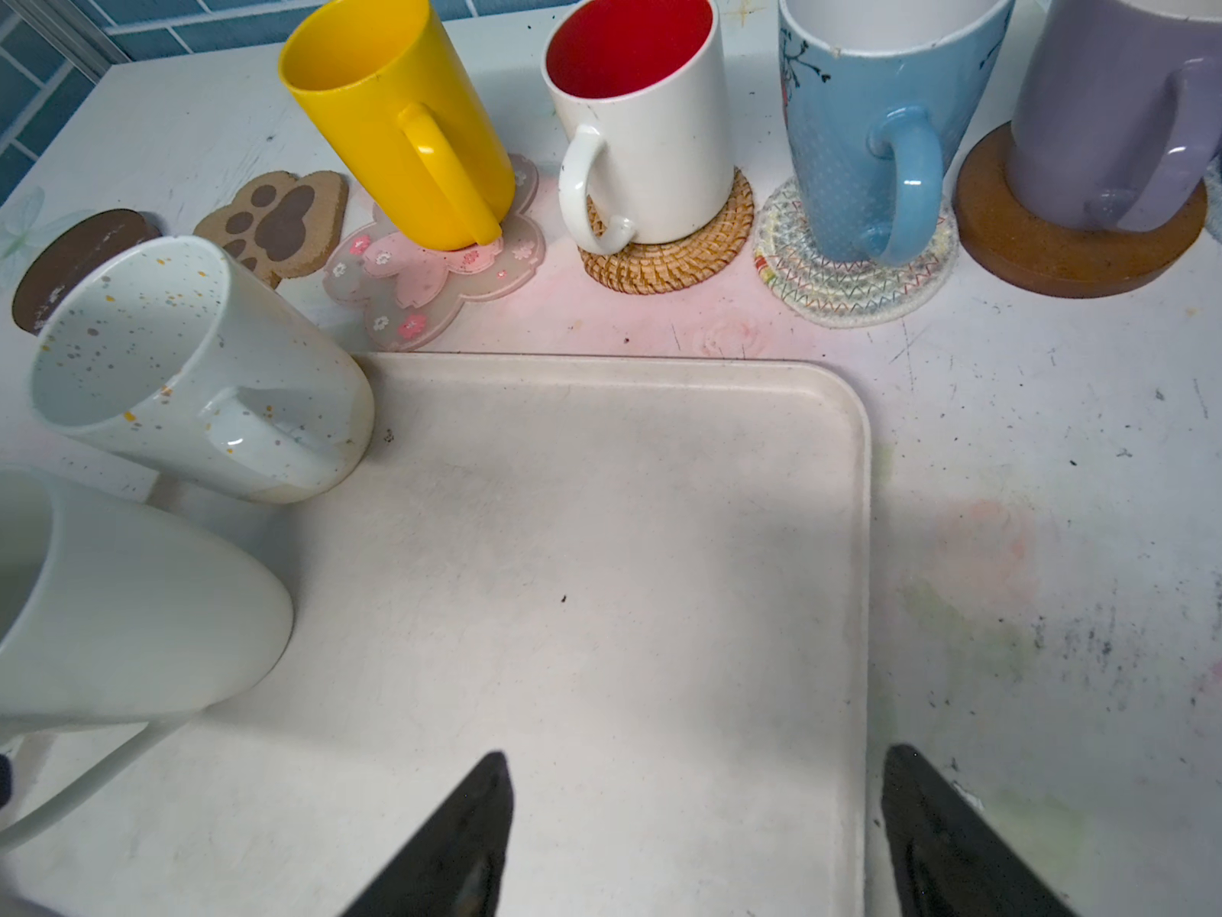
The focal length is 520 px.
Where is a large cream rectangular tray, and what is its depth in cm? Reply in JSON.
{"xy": [619, 557], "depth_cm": 23.8}
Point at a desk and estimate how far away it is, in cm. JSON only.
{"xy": [1135, 516], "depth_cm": 20.8}
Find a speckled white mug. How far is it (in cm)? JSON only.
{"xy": [199, 373], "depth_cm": 19.8}
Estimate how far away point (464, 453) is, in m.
0.28
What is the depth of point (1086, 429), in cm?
22.4
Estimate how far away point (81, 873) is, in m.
0.23
